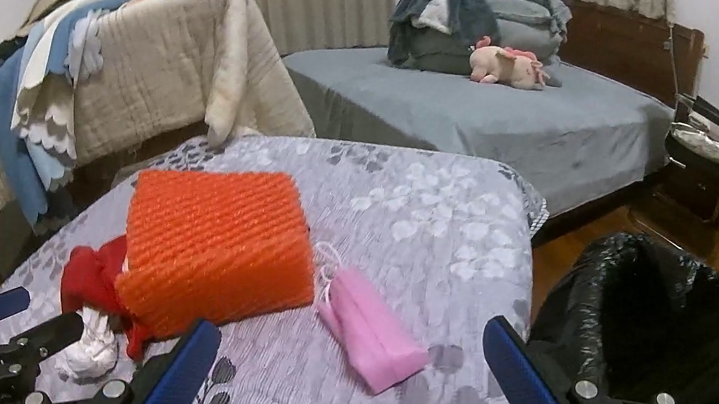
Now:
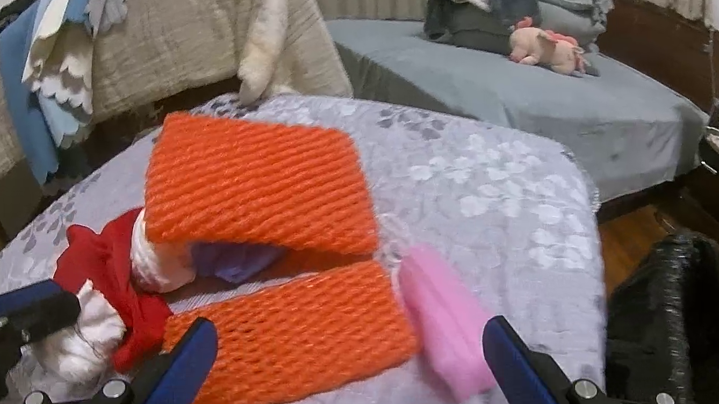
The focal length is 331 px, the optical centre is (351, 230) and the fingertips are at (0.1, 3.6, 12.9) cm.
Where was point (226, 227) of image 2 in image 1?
[188, 261]
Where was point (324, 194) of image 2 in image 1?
[268, 230]
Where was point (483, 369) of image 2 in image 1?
[392, 365]
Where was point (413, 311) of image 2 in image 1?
[339, 320]
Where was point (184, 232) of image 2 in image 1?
[157, 266]
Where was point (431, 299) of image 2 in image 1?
[353, 311]
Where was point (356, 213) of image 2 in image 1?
[294, 244]
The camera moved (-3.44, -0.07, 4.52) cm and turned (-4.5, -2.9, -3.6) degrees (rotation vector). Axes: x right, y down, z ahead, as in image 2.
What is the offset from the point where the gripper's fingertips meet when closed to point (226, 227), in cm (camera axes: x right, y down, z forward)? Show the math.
In image 1: (188, 261)
Lens distortion: too large to triangulate
Depth ≈ 16.6 cm
Right of the camera ≈ -6.6 cm
Down from the camera ≈ -0.2 cm
From the fingertips = (right, down, depth) - fingertips = (-6.6, -0.2, 16.6) - (0.1, 3.6, 12.9) = (-6.7, -3.8, 3.7) cm
Between the fingers? no
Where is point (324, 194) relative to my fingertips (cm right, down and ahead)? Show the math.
In image 1: (268, 230)
Lens distortion: too large to triangulate
Depth ≈ 20.6 cm
Right of the camera = (x - centre x) · depth / focal length = (324 - 351) · 20.6 / 331 = -1.7 cm
Down from the camera = (y - centre y) · depth / focal length = (194 - 230) · 20.6 / 331 = -2.2 cm
From the fingertips = (right, down, depth) - fingertips = (-1.7, -2.2, 20.6) - (0.1, 3.6, 12.9) = (-1.8, -5.8, 7.7) cm
Between the fingers? no
